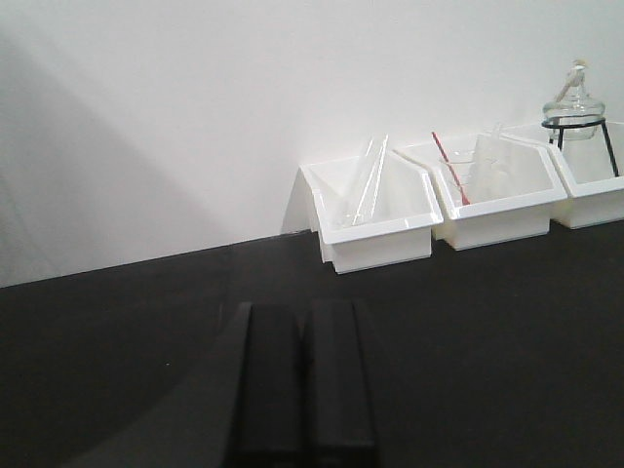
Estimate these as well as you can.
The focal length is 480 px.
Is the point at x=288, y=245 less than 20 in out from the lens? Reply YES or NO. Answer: NO
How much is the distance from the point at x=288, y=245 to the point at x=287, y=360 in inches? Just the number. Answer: 27.2
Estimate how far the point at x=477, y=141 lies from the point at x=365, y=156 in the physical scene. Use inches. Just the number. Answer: 7.6
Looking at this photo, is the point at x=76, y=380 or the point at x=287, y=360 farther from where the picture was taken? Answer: point at x=76, y=380
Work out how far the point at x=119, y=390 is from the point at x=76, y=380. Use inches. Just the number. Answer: 2.5
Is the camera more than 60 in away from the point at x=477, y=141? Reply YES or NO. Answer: NO
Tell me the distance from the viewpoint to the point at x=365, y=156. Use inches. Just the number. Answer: 32.0
